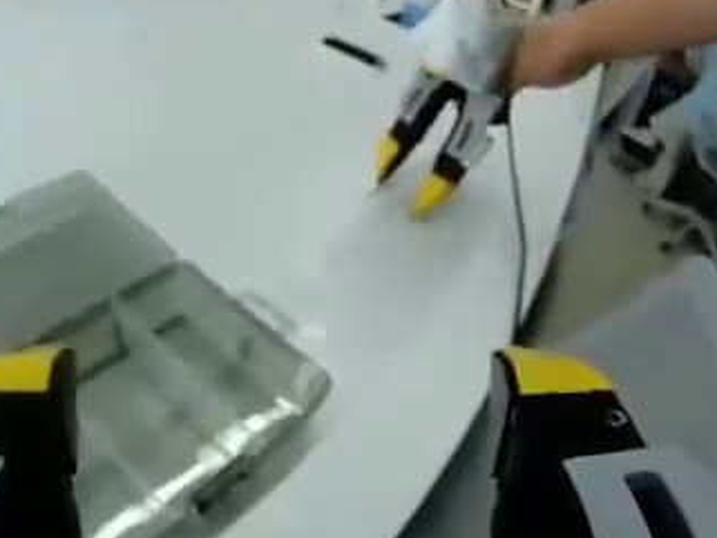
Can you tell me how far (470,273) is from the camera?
405 millimetres

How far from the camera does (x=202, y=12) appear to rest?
0.715m

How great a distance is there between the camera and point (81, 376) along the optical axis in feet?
0.781

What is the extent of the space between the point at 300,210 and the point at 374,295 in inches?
4.08

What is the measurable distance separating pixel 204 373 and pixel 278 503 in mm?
91

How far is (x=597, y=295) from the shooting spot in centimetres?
188.5

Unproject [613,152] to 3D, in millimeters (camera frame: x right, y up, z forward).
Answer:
(1817, 687, 2929)

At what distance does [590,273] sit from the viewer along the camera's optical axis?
198.2 cm

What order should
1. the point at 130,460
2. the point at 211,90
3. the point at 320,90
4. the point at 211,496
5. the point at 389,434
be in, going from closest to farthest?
the point at 211,496 → the point at 130,460 → the point at 389,434 → the point at 211,90 → the point at 320,90

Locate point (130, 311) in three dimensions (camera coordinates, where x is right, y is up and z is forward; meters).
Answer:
(-0.121, -0.028, 0.236)

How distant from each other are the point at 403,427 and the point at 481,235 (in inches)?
8.88

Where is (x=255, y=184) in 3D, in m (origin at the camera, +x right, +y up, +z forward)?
(-0.092, 0.076, 0.414)

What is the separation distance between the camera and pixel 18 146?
13.81 inches

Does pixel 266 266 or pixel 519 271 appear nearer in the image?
pixel 266 266

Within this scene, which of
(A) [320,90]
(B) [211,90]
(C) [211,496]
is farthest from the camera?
(A) [320,90]

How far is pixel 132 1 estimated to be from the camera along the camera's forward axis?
699 millimetres

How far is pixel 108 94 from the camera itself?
1.479 ft

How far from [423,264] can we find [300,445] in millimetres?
193

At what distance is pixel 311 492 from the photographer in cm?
24.3

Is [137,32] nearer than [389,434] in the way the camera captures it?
No

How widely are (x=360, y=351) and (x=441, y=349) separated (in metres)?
0.061

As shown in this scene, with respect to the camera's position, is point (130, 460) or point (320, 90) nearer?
point (130, 460)

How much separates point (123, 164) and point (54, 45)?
32.2 cm
